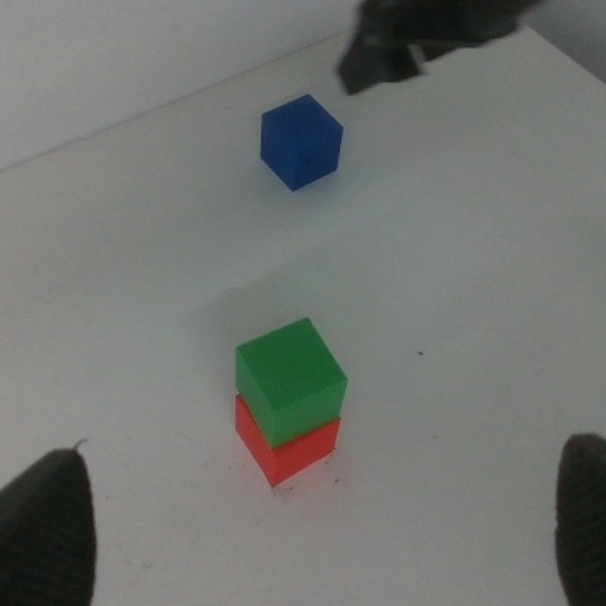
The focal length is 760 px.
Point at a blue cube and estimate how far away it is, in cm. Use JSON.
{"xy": [300, 142], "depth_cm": 62.8}
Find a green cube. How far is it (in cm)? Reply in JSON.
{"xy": [292, 374], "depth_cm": 43.8}
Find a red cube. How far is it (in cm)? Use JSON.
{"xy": [293, 457], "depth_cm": 48.8}
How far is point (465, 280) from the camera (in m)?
0.616
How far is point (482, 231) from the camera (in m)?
0.646
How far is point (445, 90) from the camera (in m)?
0.749
